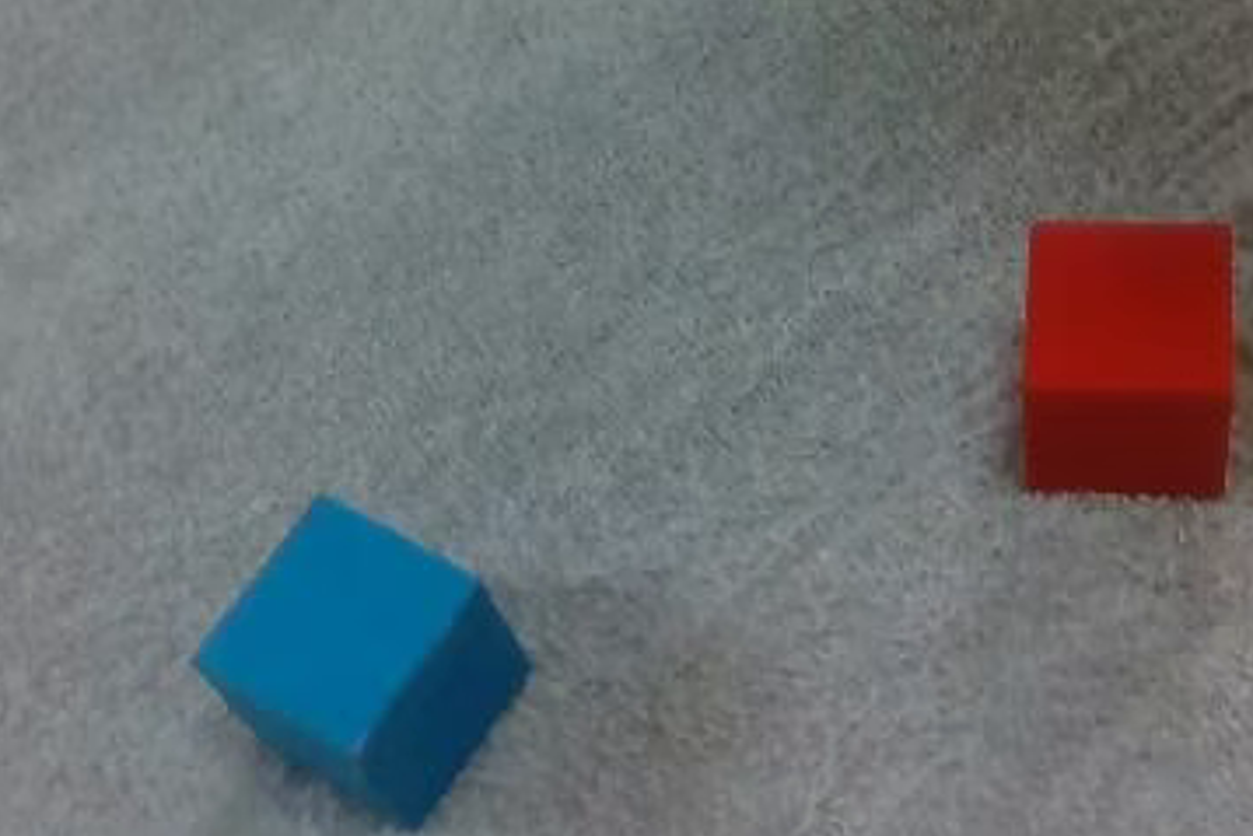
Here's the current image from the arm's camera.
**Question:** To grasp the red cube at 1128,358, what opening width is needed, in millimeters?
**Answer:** Around 29 mm

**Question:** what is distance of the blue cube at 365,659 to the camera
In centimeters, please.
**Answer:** Around 28.8 cm

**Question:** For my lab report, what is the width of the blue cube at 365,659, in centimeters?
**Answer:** Around 4.0 cm

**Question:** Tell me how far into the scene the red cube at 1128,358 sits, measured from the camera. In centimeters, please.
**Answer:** Around 29.4 cm

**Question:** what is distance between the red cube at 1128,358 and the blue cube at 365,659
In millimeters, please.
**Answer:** Around 112 mm

